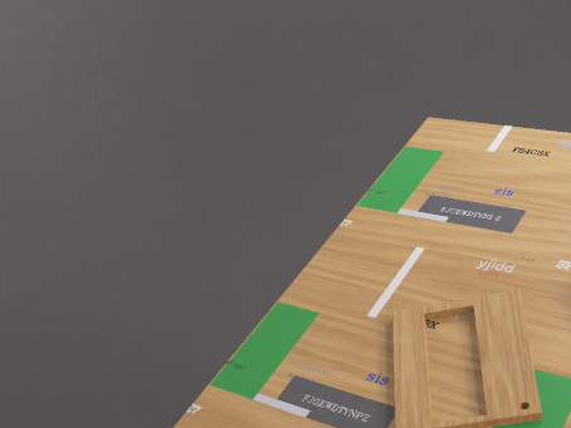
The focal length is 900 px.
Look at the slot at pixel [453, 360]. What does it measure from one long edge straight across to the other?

1.8 inches

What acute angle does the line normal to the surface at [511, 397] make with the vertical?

0 degrees

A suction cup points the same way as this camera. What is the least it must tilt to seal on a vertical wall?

35 degrees

